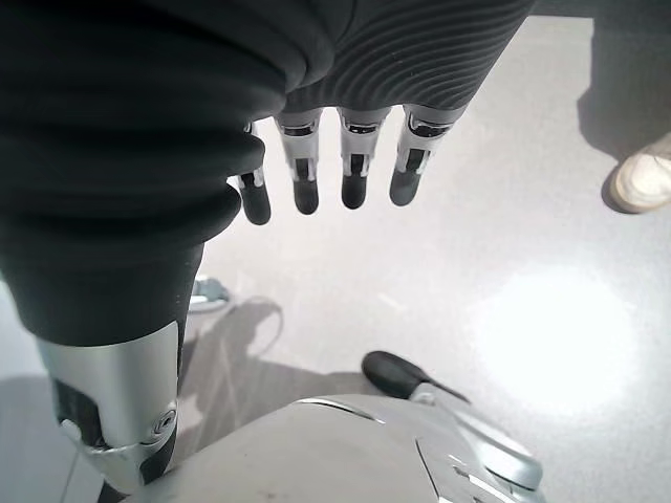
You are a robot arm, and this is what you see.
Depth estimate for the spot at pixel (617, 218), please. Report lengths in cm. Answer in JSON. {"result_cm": 54.4}
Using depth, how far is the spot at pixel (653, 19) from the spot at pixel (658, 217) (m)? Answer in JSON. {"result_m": 0.415}
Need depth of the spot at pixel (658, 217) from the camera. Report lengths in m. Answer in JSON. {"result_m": 0.526}
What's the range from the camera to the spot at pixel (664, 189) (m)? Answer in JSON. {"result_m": 0.493}
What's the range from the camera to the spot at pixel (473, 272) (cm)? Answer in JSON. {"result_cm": 58.8}
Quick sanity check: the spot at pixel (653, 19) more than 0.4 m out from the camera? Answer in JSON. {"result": true}
